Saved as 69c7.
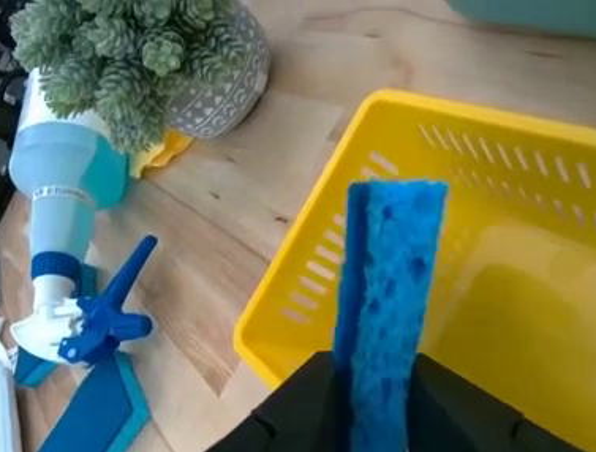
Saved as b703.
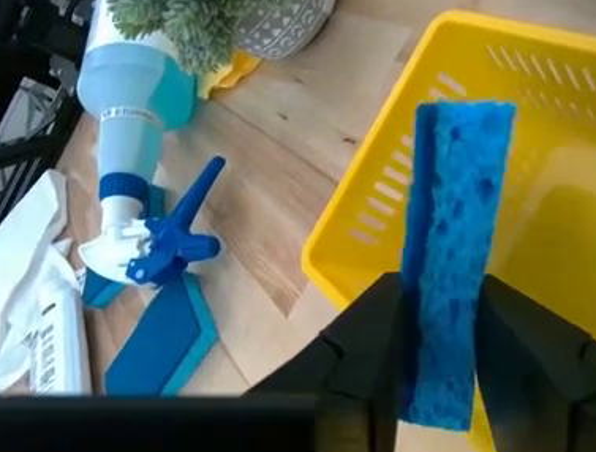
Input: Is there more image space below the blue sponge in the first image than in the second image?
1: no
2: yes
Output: 1
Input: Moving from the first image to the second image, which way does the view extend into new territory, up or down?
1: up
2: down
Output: 2
